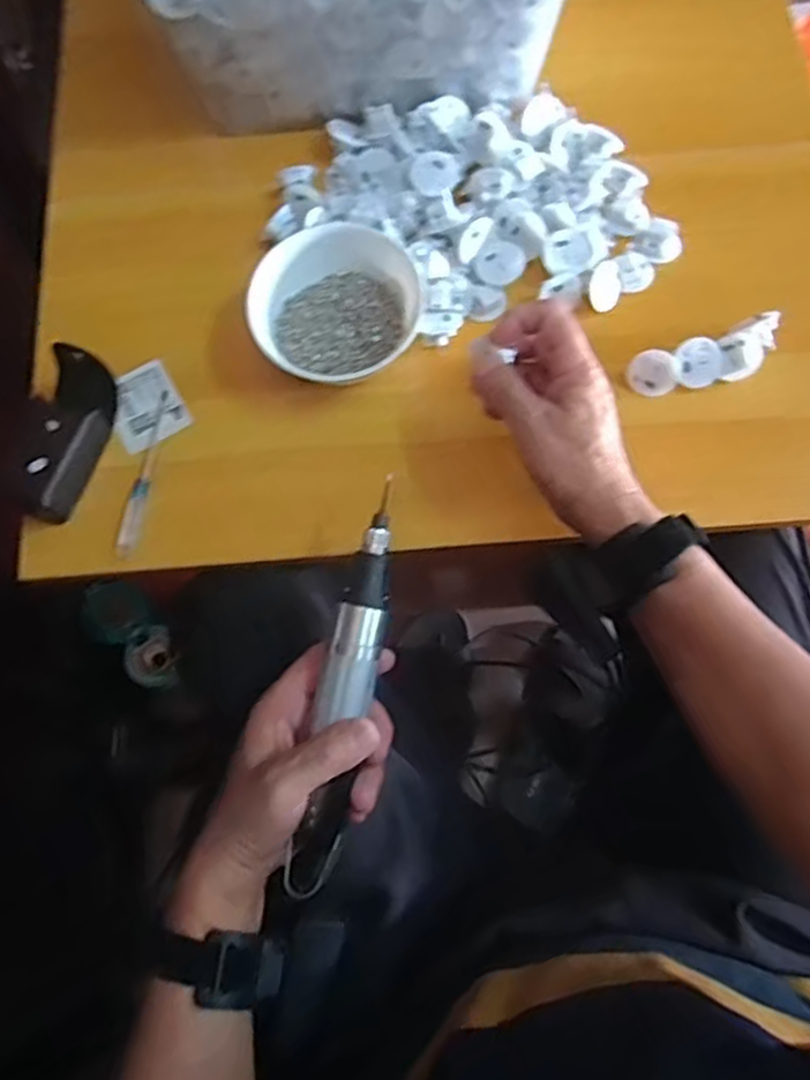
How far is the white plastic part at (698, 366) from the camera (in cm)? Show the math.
Edge pixels: (698, 337), (698, 390)
Physical size across the view ≈ 3.7 cm
Size in the image = 390 - 337 = 53 px
Focal length ≈ 790 px
Distance = focal length · physical size / size in the image = 790 · 3.7 / 53 = 55.2 cm
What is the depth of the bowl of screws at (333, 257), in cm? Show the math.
Edge pixels: (244, 302), (425, 301)
Physical size across the view ≈ 12.6 cm
Size in the image = √((425 - 244)² + (302 - 301)²) = 181 px
Distance = focal length · physical size / size in the image = 790 · 12.6 / 181 = 55.0 cm
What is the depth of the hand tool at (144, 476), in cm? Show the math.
Edge pixels: (164, 391), (124, 555)
Physical size across the view ≈ 11.6 cm
Size in the image = √((164 - 124)² + (555 - 391)²) = 169 px
Distance = focal length · physical size / size in the image = 790 · 11.6 / 169 = 54.2 cm
